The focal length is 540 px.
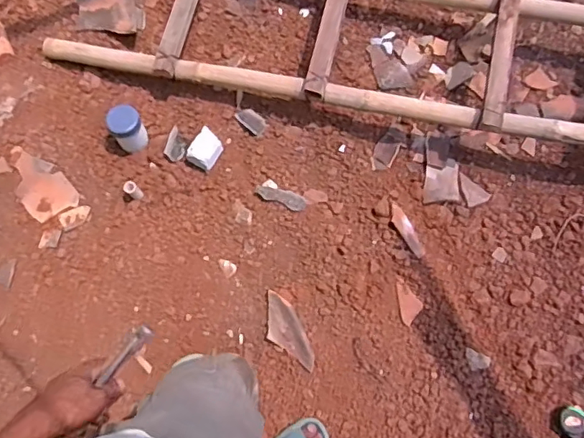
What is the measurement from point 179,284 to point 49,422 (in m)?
0.931

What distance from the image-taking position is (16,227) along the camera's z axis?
154.1cm

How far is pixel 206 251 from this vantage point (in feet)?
4.926

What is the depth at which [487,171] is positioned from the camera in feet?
5.024

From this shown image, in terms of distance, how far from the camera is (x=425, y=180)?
151.2cm

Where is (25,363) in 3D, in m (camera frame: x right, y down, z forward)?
(-0.719, 0.390, 1.451)

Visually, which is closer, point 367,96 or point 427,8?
point 367,96

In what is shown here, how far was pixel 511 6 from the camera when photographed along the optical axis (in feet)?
4.684

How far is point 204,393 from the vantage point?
2.342 feet

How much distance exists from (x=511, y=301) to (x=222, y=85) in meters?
1.006

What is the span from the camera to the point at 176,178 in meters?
1.558

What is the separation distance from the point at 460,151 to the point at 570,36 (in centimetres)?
50.9

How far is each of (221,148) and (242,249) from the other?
0.989ft

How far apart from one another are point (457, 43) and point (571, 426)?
110.6 centimetres

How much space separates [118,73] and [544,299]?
1400mm

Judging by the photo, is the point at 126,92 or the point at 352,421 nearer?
the point at 352,421

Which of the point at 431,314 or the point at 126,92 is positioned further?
the point at 126,92

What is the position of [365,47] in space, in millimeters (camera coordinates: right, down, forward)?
(223, -519, 1631)

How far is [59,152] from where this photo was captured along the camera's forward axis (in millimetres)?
1614

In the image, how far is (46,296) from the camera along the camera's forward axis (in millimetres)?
1489

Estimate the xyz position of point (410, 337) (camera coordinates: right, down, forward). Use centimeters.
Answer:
(31.1, 31.3, 142.0)
